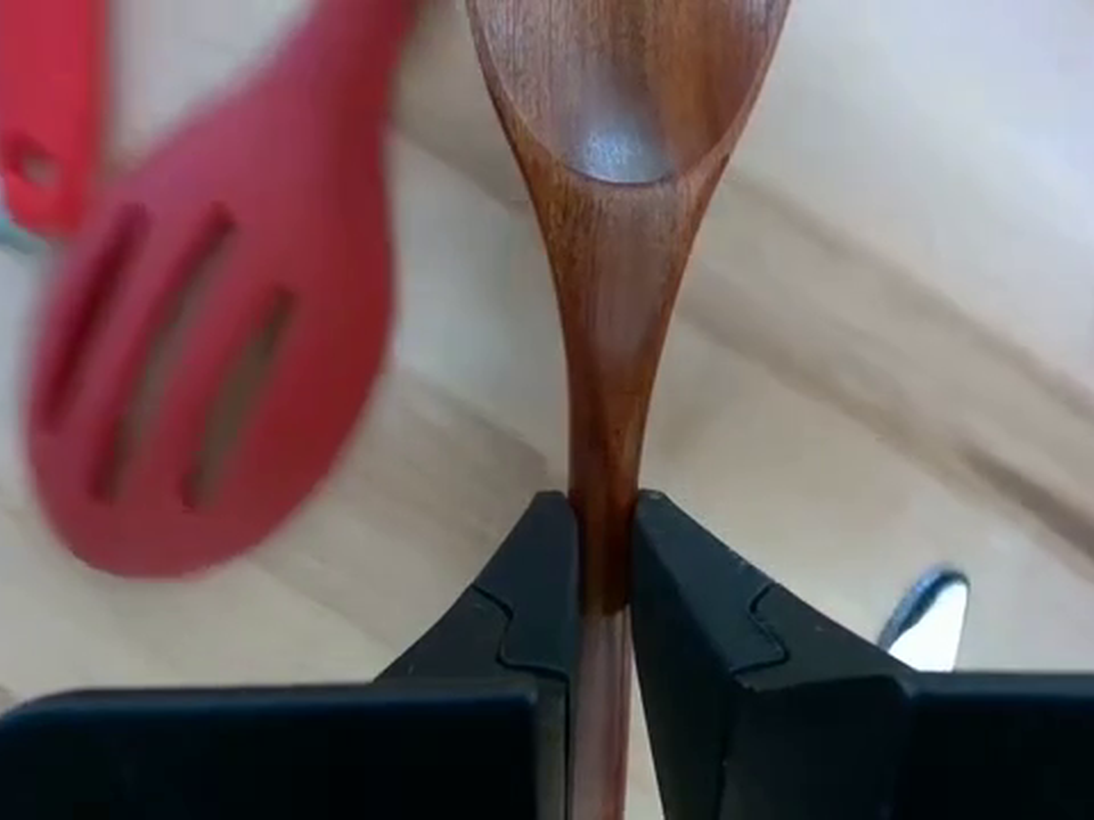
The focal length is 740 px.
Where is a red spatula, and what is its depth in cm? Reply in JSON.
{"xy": [215, 320], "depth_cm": 11.0}
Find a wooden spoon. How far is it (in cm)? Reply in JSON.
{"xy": [625, 78], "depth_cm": 8.8}
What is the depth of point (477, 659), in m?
0.061
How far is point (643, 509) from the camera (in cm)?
9.8
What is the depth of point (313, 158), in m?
0.115
